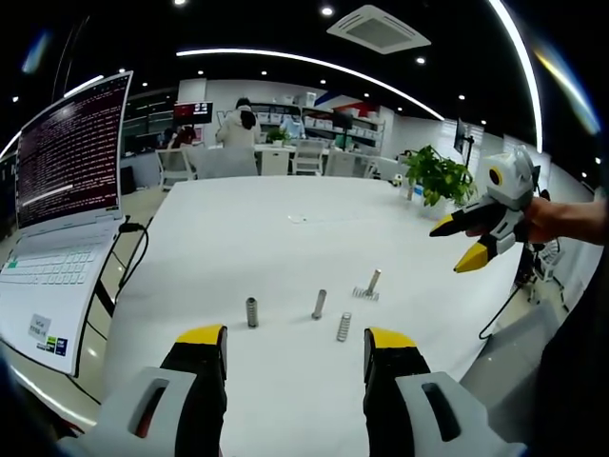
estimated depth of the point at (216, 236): 49 centimetres
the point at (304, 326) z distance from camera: 29 centimetres
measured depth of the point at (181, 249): 42 centimetres
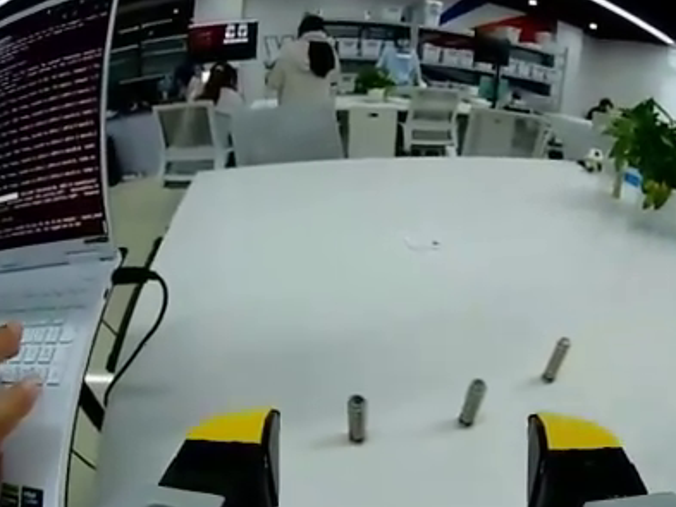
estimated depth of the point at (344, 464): 27 centimetres
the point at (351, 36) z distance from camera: 485 centimetres
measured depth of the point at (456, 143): 295 centimetres
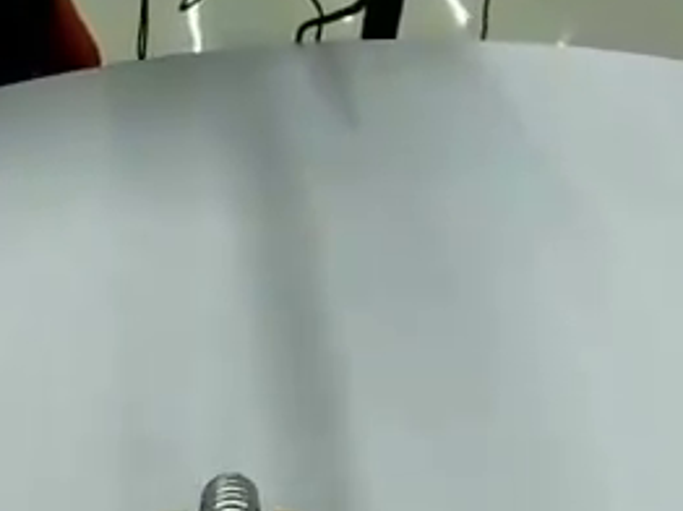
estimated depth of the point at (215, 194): 26 centimetres
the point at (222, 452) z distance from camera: 20 centimetres
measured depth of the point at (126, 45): 153 centimetres
